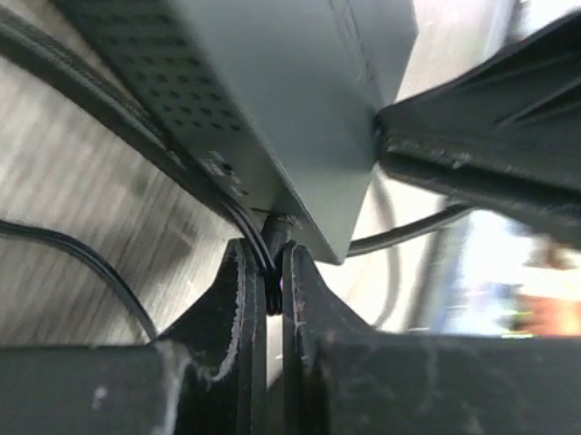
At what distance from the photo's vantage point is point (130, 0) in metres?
0.084

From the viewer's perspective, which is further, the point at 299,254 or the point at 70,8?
the point at 299,254

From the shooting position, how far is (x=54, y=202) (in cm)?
10.7

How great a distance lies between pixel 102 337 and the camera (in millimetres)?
125

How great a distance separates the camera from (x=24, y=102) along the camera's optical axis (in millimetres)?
97

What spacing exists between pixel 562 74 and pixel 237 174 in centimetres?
10.8

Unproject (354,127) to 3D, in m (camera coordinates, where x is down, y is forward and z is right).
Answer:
(-0.027, 0.157, 0.019)

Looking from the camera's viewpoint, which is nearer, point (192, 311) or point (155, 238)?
point (192, 311)

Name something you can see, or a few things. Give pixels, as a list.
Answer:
- black cords (14,31)

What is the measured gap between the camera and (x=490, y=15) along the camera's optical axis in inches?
17.12

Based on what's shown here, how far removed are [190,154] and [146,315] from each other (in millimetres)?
43

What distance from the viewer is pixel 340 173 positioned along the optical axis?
0.153 m

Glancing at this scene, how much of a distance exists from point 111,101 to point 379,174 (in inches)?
6.97

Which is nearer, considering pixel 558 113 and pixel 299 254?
pixel 299 254

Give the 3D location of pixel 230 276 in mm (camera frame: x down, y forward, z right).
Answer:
(12, 113, -13)

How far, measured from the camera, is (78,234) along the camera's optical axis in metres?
0.114

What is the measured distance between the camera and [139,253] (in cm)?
13.1
